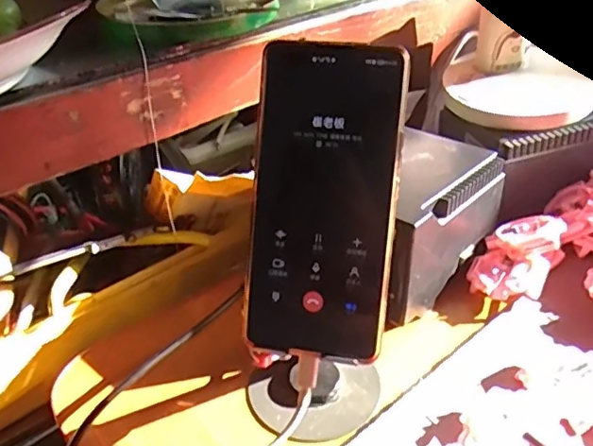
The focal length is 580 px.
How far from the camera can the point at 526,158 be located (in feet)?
1.534

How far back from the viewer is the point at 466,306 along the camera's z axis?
1.387 ft

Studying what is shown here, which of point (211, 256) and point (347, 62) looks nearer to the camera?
point (347, 62)

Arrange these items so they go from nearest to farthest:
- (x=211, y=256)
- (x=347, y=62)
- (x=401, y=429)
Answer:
(x=347, y=62), (x=401, y=429), (x=211, y=256)

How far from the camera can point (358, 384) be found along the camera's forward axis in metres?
0.365

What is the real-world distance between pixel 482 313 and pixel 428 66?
24.6 cm

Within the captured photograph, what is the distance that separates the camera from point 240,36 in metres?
0.399

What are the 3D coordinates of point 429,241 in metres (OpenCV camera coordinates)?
(0.086, 0.012, 0.377)

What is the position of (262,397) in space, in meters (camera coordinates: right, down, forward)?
(-0.021, 0.108, 0.360)

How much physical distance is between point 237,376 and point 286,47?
0.208m

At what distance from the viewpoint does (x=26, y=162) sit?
0.324 metres

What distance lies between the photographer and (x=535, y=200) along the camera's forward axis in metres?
0.487

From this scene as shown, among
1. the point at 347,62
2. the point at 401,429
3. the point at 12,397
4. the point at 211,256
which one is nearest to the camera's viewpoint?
the point at 347,62

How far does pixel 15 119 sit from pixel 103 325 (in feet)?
0.580

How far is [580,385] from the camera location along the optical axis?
34.0cm

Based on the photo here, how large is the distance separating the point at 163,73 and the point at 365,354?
0.214 meters

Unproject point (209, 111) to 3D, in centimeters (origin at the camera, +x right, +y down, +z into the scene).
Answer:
(-6.1, -7.7, 40.3)

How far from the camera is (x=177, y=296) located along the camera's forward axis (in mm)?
461

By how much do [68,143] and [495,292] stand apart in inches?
11.81

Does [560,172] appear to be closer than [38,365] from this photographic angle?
No

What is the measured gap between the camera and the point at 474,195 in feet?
1.366

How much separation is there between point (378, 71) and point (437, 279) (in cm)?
17.1

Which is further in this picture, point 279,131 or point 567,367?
point 567,367
